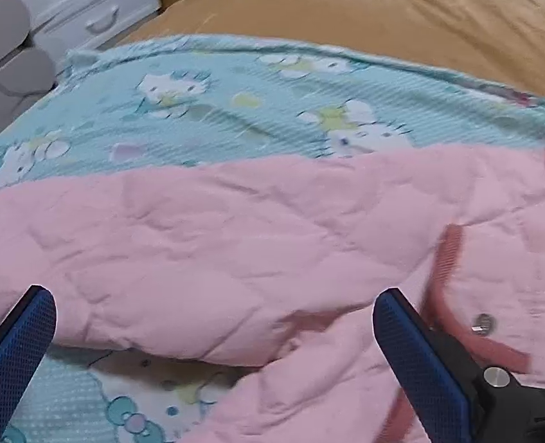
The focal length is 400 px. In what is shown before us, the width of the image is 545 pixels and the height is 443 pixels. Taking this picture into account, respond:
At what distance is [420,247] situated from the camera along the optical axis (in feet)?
0.845

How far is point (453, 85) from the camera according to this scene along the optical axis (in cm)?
41.1

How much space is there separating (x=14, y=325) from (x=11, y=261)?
0.790ft

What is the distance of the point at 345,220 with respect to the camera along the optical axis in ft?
0.888

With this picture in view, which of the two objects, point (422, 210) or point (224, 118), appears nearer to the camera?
point (422, 210)

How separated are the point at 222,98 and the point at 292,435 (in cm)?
36.4

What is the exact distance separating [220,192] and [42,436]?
0.771 ft

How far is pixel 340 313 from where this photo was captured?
228 mm

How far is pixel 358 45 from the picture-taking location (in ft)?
1.596

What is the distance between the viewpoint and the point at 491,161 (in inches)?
11.62

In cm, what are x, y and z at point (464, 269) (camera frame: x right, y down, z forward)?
(12.2, 3.2, 22.9)

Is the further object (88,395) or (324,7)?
(324,7)

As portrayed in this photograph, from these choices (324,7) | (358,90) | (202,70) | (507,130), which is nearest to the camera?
(507,130)

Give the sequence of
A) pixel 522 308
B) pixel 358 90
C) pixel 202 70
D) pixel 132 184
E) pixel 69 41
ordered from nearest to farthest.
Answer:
pixel 522 308 → pixel 132 184 → pixel 358 90 → pixel 202 70 → pixel 69 41

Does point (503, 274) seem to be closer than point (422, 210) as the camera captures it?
Yes

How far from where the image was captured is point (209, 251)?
0.846 ft

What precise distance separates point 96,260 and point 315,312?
159 mm

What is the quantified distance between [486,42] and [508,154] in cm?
27.1

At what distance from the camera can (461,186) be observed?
286 millimetres

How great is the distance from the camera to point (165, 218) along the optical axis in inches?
11.32

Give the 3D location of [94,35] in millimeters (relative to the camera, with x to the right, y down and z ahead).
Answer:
(-616, -654, 1179)

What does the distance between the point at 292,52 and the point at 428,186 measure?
29.0cm

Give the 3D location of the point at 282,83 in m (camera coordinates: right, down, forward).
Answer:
(0.014, -0.160, 0.444)
